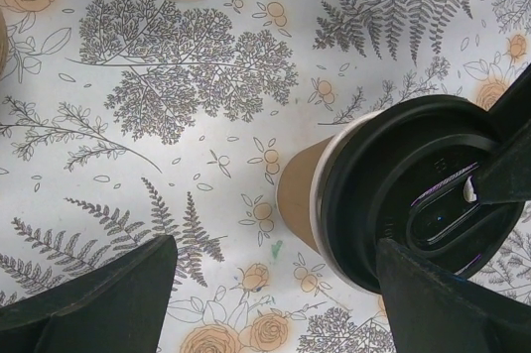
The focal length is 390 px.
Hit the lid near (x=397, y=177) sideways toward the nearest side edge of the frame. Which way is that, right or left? right
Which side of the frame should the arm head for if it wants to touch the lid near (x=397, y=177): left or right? right
